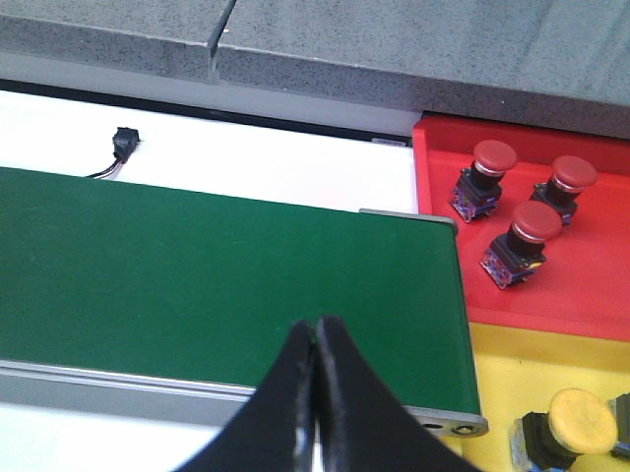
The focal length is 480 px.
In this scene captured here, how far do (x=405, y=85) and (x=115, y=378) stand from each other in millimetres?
362

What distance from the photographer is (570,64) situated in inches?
20.10

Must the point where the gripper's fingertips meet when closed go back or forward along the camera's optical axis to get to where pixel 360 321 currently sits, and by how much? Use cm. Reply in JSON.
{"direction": "forward", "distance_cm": 20.1}

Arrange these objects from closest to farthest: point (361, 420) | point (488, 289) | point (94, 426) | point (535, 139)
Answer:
1. point (361, 420)
2. point (94, 426)
3. point (488, 289)
4. point (535, 139)

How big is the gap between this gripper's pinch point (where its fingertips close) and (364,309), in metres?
0.210

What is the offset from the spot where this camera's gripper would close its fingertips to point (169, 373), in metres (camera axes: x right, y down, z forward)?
(-0.085, 0.054, 0.165)

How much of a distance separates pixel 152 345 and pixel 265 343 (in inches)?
2.64

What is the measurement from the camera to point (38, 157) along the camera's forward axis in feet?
1.568

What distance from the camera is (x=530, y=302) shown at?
16.46 inches

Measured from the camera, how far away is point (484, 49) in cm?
51.3

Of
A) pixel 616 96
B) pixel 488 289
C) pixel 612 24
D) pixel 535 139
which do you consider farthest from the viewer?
pixel 612 24

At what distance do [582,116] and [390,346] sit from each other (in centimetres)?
33.7

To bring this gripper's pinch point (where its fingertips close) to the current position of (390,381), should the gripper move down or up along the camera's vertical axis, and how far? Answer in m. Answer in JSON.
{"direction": "down", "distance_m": 0.062}

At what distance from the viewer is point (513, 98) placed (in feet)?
1.566

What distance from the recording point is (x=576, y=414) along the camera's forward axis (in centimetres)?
28.1

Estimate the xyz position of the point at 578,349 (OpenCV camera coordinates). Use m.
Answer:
(0.203, 0.095, 0.374)

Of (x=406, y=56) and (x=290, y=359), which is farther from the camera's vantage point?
(x=406, y=56)

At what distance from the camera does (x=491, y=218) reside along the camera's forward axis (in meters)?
0.479

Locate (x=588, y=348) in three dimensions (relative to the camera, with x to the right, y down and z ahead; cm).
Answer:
(21.0, 9.4, 37.3)

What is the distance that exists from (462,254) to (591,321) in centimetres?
11.6

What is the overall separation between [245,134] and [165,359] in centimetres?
30.5

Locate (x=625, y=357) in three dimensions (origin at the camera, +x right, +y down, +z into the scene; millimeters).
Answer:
(241, 102, 376)

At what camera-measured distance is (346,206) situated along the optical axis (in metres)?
0.476

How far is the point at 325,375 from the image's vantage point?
88 mm

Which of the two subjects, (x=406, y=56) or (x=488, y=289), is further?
(x=406, y=56)

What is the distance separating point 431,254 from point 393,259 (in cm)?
3.0

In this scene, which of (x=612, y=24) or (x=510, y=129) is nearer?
(x=510, y=129)
